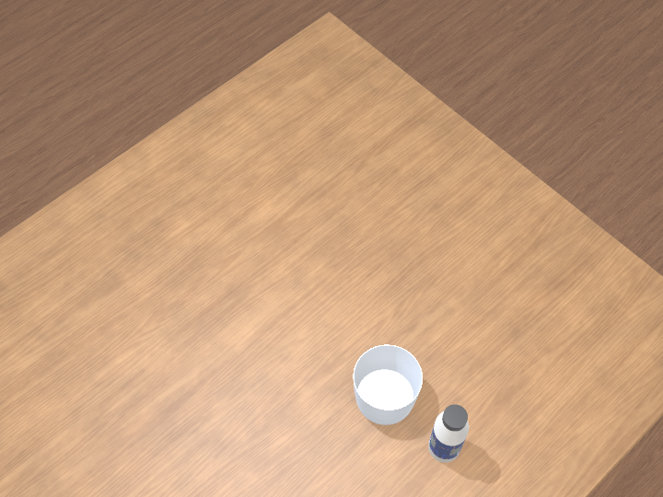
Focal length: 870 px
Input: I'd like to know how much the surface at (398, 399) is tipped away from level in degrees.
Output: 0 degrees
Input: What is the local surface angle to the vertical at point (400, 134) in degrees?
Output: 90 degrees
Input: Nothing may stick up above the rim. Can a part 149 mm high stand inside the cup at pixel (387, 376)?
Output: no
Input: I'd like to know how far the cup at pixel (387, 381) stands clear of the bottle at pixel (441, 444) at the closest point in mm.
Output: 38 mm
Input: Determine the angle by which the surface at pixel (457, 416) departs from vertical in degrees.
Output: 90 degrees
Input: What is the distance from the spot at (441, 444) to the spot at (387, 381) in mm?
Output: 142 mm
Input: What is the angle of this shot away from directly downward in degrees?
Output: 29 degrees
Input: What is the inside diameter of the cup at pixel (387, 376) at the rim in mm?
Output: 89 mm
